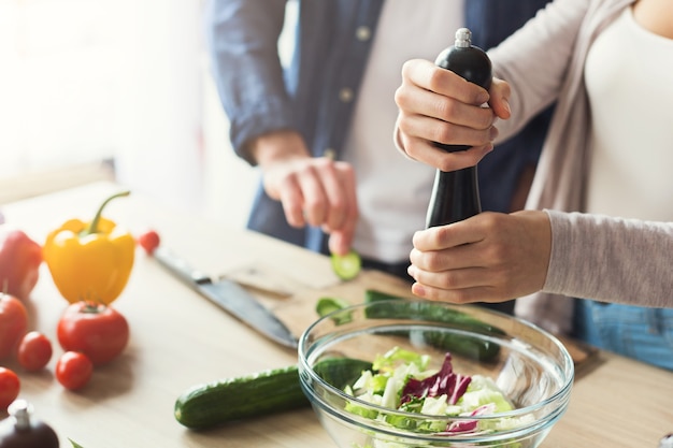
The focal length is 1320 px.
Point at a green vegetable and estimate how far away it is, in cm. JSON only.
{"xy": [258, 392], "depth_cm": 129.5}
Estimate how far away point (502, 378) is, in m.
1.33
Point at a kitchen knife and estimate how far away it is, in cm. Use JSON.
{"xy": [228, 298], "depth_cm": 156.0}
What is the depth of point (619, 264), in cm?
124.9
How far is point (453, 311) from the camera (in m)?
1.39
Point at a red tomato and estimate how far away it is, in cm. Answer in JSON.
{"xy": [92, 331], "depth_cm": 138.8}
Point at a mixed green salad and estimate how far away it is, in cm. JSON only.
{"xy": [429, 396], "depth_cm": 124.6}
